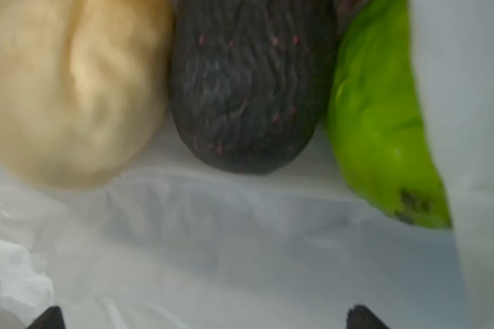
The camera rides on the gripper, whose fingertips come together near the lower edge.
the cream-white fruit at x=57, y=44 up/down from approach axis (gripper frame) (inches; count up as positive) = 2.7
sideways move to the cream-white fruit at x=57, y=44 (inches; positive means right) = -1.9
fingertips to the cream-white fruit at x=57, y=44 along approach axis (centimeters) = 3.8
